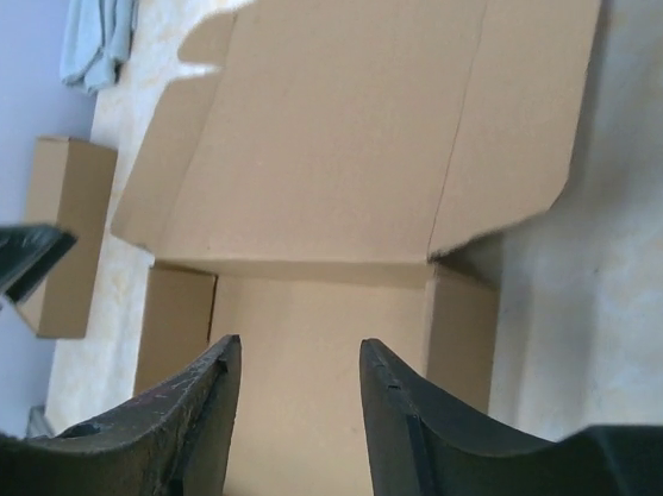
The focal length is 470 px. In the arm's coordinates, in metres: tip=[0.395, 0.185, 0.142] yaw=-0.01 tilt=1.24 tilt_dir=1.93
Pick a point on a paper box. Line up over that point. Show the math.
Paper box: pixel (298, 464)
Going straight down, the gripper lands at: (476, 365)
Error right in the image ≈ -0.135 m
Error up in the image ≈ -0.063 m
Image right, in the arm's axes = (cos(yaw), sin(yaw)) = (cos(-0.01), sin(-0.01)) = (1.000, -0.010)
Image up, in the arm's axes = (-sin(yaw), cos(yaw)) = (0.010, 1.000)
Move = error right × image right + error up × image up = -0.135 × (1.000, -0.010) + (-0.063) × (0.010, 1.000) = (-0.136, -0.062) m
Target = tip + move = (0.395, 0.185) + (-0.136, -0.062) = (0.259, 0.123) m
Length of the move = √((-0.136)² + (-0.062)²) = 0.149 m
Lined up already (within 0.02 m)? 0.149 ≥ 0.02, so no
